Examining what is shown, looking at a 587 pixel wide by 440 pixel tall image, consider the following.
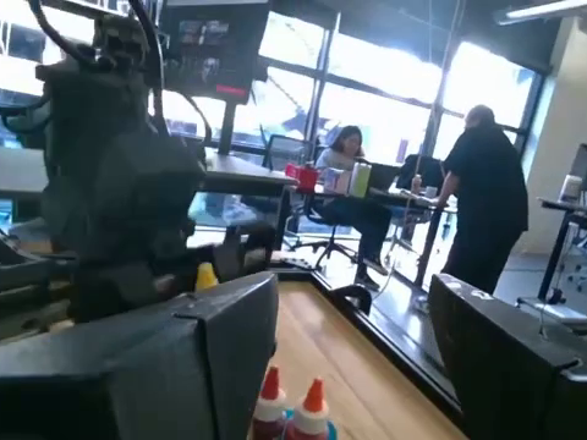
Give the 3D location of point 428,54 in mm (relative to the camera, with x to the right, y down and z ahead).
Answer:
(1347, -1649, 3845)

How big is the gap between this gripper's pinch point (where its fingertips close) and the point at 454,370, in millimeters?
32

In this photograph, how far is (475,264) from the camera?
2453 millimetres

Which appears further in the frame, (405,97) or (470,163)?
(405,97)

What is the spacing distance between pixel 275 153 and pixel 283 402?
11.056 feet

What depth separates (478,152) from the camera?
241.2cm

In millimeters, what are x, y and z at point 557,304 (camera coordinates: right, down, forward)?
(2204, 712, 3149)

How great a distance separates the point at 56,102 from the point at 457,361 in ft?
0.870

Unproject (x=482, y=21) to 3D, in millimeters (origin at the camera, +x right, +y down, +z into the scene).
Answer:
(1939, -2040, 3911)

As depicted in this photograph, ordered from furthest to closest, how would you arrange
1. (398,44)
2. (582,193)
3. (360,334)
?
(398,44), (582,193), (360,334)

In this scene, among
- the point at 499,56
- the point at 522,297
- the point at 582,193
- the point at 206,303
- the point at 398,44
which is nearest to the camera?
the point at 206,303

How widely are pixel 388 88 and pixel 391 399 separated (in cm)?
375.8

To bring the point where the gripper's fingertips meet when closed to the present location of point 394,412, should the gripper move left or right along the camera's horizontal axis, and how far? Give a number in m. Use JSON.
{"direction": "right", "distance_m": 0.104}

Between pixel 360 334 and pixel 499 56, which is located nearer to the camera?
pixel 360 334

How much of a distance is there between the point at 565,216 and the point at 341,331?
3148 millimetres

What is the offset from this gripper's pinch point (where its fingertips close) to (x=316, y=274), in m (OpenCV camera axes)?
(0.032, 0.098, 0.743)

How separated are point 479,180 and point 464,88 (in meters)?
2.195

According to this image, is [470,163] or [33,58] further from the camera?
[33,58]

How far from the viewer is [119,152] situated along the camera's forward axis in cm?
23.5

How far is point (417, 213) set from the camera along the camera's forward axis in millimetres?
3328

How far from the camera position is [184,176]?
0.805ft

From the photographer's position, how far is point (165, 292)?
25.1 centimetres

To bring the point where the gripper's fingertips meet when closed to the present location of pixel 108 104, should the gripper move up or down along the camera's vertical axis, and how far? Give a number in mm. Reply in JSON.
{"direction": "up", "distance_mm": 91}

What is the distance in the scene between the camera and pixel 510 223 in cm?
238.6

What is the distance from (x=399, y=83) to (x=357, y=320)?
11.980 feet

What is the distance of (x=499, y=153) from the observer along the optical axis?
7.813 feet

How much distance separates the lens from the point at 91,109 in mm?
256
